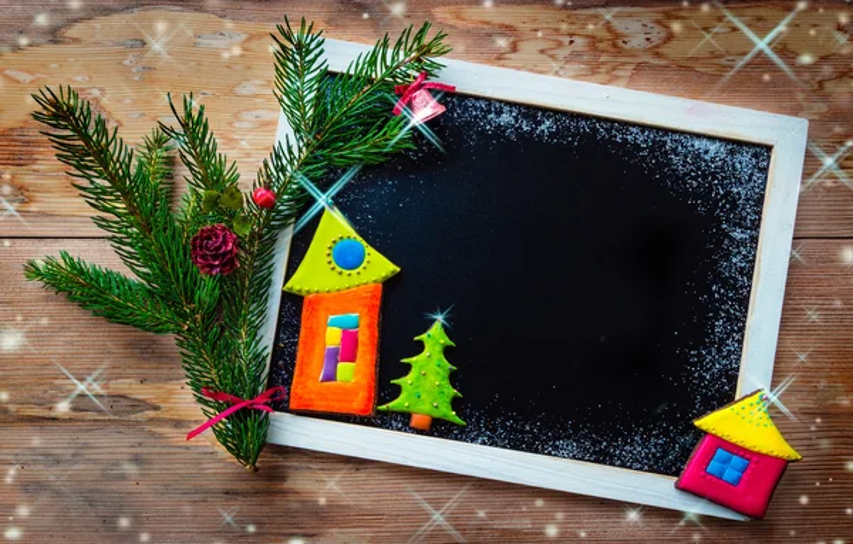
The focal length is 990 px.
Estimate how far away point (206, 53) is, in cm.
64.0
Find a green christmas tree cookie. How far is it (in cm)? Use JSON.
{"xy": [427, 382], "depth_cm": 61.0}
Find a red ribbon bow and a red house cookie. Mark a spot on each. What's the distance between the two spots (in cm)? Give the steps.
Red ribbon bow: pixel (238, 405), depth ≈ 59.2 cm
Red house cookie: pixel (738, 458), depth ≈ 61.1 cm
Offset across the image ≈ 30.9 cm
Depth offset = 61.1 - 59.2 = 1.9 cm
Total distance = √(offset across the image² + depth offset²) = √(30.9² + 1.9²) = 31.0 cm
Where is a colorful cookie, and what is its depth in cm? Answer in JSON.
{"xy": [339, 321], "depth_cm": 60.9}
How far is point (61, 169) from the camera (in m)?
0.636
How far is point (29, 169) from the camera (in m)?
0.638
